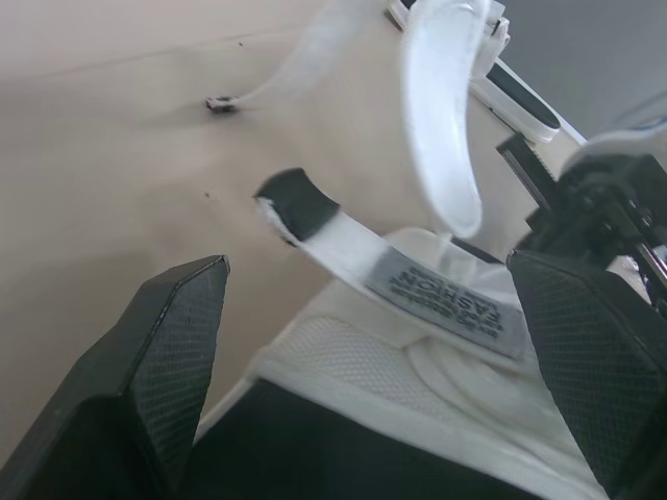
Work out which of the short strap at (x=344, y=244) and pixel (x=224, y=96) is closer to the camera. The short strap at (x=344, y=244).
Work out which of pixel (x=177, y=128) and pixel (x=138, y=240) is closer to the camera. Pixel (x=138, y=240).
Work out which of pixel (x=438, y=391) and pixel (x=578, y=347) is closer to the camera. Pixel (x=578, y=347).
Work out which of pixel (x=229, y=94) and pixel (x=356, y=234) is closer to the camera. Pixel (x=356, y=234).
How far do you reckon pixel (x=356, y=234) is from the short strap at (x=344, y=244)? 0.5cm.
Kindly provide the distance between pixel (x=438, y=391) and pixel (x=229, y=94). 15.3cm.
